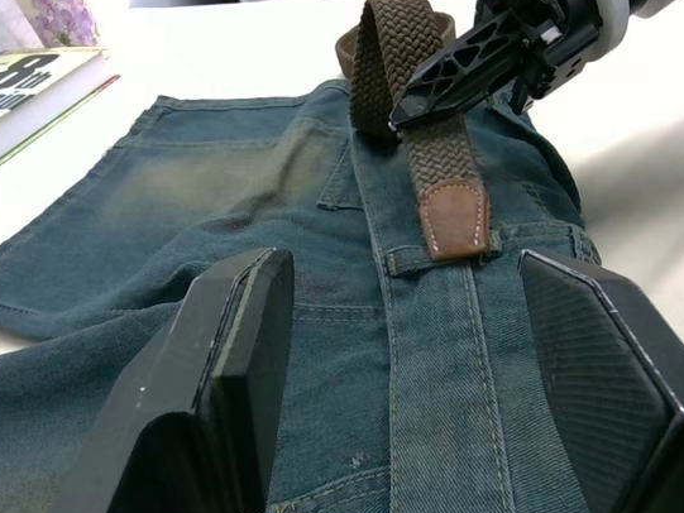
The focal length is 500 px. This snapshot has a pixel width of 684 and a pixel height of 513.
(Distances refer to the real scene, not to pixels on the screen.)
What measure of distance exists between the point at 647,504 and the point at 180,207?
12.04 inches

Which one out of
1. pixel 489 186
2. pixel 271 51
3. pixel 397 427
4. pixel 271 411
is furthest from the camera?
pixel 271 51

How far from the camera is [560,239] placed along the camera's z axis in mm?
196

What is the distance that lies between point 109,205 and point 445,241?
24.0cm

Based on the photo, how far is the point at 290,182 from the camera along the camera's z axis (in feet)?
1.027

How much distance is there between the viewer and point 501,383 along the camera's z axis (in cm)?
17.8

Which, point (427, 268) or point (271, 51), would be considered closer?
point (427, 268)

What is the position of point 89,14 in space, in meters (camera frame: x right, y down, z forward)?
(-0.294, -0.281, 0.587)

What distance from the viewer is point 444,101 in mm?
226

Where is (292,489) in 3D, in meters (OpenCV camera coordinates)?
(-0.017, 0.081, 0.172)

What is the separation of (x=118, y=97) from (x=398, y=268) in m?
0.396

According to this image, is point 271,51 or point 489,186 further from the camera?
point 271,51

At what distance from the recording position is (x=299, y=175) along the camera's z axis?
1.041 ft

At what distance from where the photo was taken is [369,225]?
0.256 meters

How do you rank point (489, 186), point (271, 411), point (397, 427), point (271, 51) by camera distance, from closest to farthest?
point (271, 411) → point (397, 427) → point (489, 186) → point (271, 51)

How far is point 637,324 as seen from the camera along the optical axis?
2.52 inches

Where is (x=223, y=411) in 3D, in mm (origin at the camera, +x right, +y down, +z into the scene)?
(-15, 19, 61)

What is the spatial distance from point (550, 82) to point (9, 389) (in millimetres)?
277

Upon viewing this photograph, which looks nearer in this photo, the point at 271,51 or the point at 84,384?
the point at 84,384

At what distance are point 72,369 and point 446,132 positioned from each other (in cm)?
19.1

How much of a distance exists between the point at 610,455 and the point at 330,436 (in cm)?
13.1

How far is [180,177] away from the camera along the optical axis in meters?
0.354

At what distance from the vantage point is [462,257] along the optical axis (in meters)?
0.218
